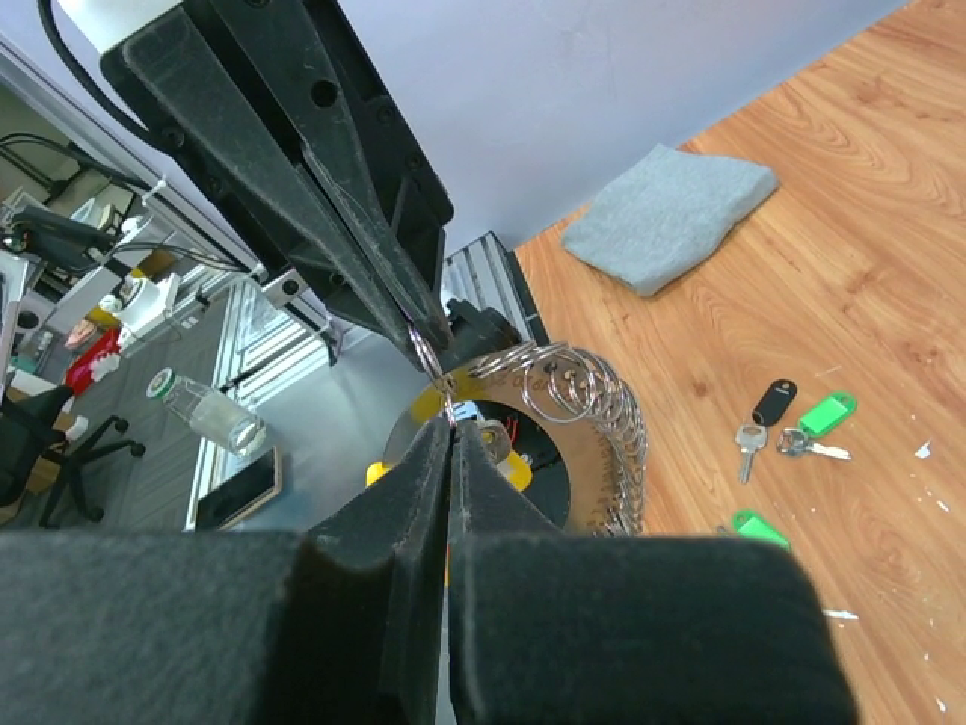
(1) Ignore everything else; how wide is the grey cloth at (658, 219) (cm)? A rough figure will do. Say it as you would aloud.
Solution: Nineteen centimetres
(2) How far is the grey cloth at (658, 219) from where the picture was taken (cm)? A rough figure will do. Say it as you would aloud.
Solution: Sixty-seven centimetres
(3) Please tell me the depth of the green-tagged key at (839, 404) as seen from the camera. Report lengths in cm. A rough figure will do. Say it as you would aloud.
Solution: Forty-seven centimetres
